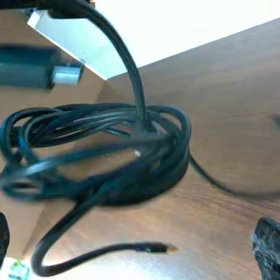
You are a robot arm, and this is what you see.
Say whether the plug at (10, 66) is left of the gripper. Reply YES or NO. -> YES
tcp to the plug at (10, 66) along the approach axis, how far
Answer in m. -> 0.016 m
